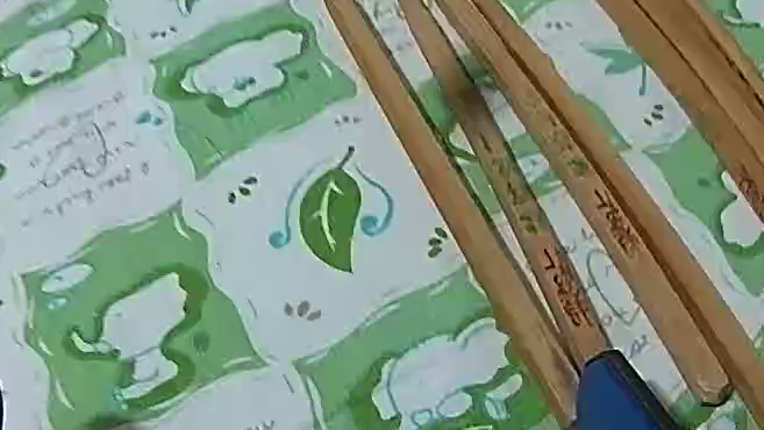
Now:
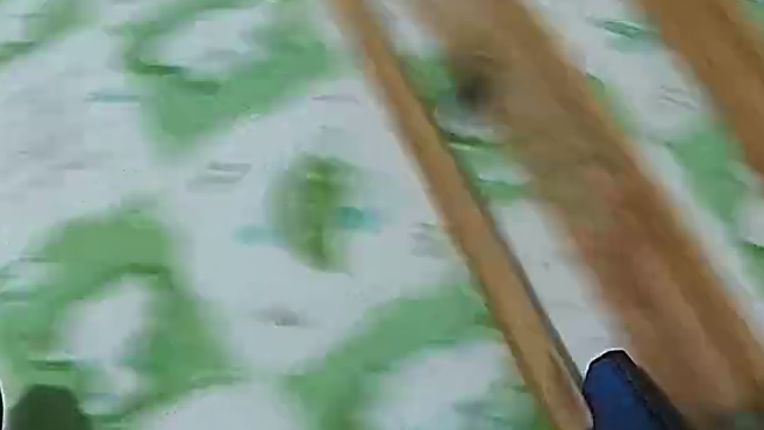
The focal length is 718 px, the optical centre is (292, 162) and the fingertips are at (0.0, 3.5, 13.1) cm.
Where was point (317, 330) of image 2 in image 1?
[334, 322]
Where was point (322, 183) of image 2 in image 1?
[339, 193]
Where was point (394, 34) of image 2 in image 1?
[404, 61]
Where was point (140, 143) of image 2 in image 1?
[173, 160]
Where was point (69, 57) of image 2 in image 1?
[109, 85]
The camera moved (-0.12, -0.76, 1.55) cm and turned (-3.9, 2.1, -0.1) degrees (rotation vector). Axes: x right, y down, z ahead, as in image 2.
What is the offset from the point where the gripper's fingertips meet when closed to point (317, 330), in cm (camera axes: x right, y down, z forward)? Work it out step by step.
In image 1: (334, 322)
Lens distortion: small
Corrected for the turn = (334, 322) rotated by (3.9, -2.1, 0.1) degrees = (307, 271)
Parallax in y = 271 − 330 = -59 px
Pixels from centre = 271 − 162 = 109 px
Depth = (focal length × move down − pixels from centre × move ahead) ÷ parallax = (718 × (-0.76) − 109 × 1.55) ÷ (-59) = (-545.68 − 168.95) ÷ (-59) = -714.63 ÷ (-59) = 12.1 cm
Right of the camera = (x − centre x) × depth ÷ focal length = (317 − 292) × 12.1 ÷ 718 = 0.4 cm
Down from the camera = (y − centre y) × depth ÷ focal length = (330 − 162) × 12.1 ÷ 718 = 2.8 cm
Offset = (right, down, depth) − fingertips = (0.4, 2.8, 12.1) − (0.0, 3.5, 13.1) = (0.4, -0.7, -1.0) cm
If I closed now, would that point be between the fingertips? yes
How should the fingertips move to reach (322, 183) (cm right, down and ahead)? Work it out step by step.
In image 1: (339, 193)
Lens distortion: small
Corrected for the turn = (339, 193) rotated by (3.9, -2.1, 0.1) degrees = (313, 144)
Parallax in y = 144 − 183 = -39 px
Pixels from centre = 144 − 162 = -18 px
Depth = (focal length × move down − pixels from centre × move ahead) ÷ parallax = (718 × (-0.76) − (-18) × 1.55) ÷ (-39) = (-545.68 − (-27.9)) ÷ (-39) = -517.78 ÷ (-39) = 13.3 cm
Right of the camera = (x − centre x) × depth ÷ focal length = (322 − 292) × 13.3 ÷ 718 = 0.6 cm
Down from the camera = (y − centre y) × depth ÷ focal length = (183 − 162) × 13.3 ÷ 718 = 0.4 cm
Offset = (right, down, depth) − fingertips = (0.6, 0.4, 13.3) − (0.0, 3.5, 13.1) = (0.6, -3.1, 0.2) cm
If I closed now, would that point be between the fingertips? no
